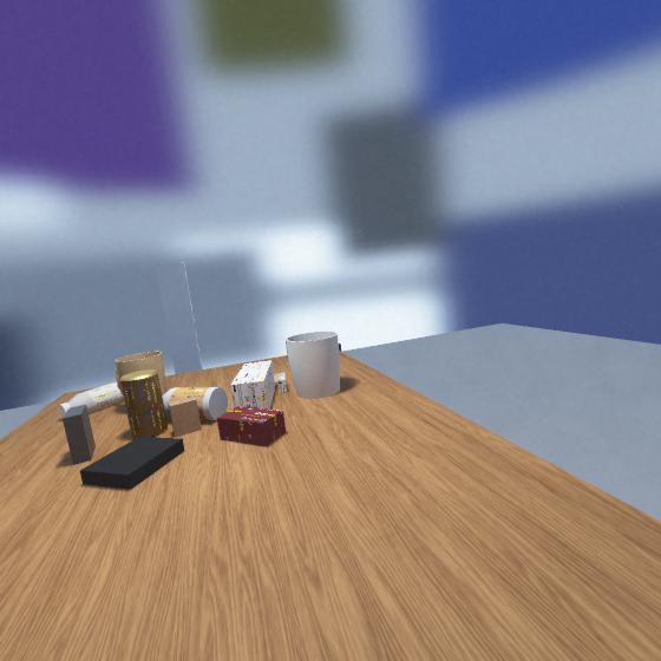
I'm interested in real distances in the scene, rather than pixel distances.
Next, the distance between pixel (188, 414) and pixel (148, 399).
around 8 centimetres
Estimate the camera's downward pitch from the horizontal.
around 9 degrees
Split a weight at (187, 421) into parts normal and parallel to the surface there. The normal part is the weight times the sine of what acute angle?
around 0 degrees
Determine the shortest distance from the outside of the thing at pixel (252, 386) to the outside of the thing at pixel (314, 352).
around 5 centimetres
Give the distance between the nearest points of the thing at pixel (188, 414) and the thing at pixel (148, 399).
around 2 centimetres
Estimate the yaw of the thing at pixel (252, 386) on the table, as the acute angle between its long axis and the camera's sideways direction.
around 86 degrees
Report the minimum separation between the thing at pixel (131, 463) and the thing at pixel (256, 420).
around 6 centimetres
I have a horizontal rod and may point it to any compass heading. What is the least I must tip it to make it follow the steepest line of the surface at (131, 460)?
around 0 degrees
